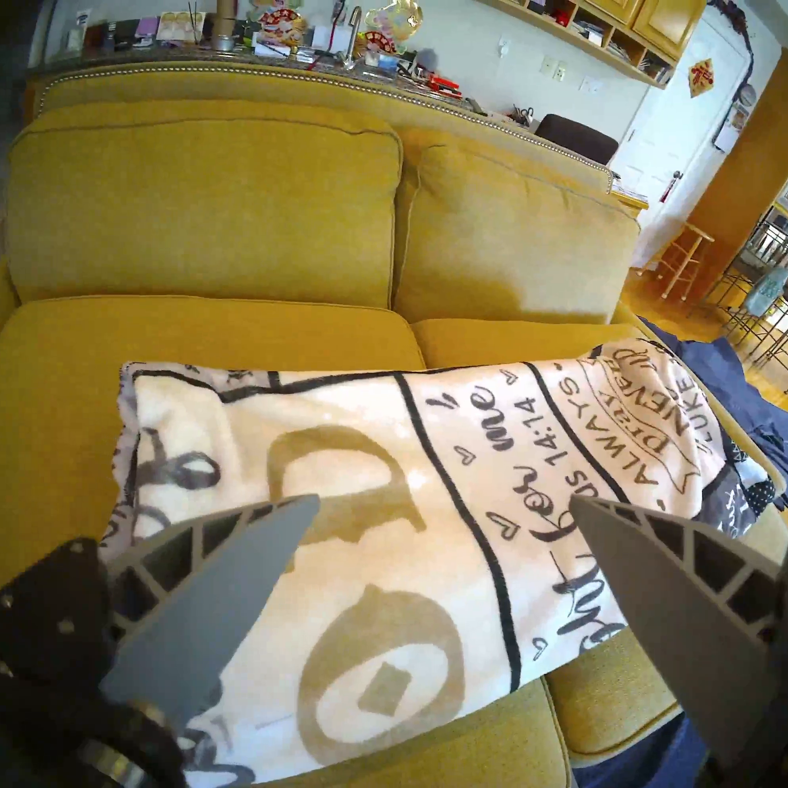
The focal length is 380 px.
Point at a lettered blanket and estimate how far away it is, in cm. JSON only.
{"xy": [442, 581], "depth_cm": 28.4}
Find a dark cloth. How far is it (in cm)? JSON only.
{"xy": [778, 433], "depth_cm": 220.8}
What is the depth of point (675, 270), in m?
3.31
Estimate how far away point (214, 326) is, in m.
0.47
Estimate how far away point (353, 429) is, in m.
0.37
